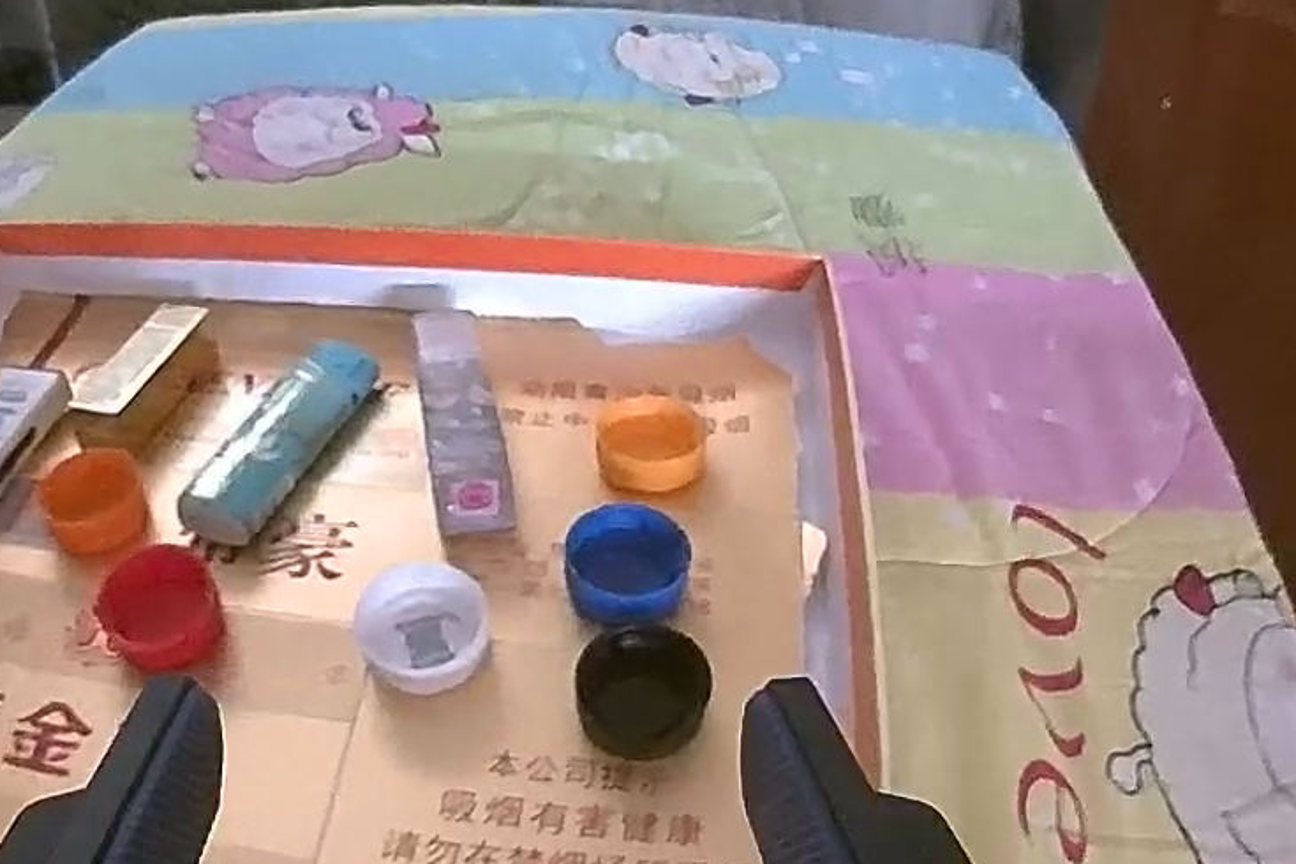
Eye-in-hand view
[request] To tow the red cap @ column 161, row 610 over to the blue cap @ column 632, row 556, which way should the robot drag it, left or right?
A. right
B. left
[reply] A.
[request] In image pixels, stepping by dx = x of the red cap @ column 161, row 610 minus x of the blue cap @ column 632, row 556 moves you which way, left or right?
A. left
B. right
[reply] A.
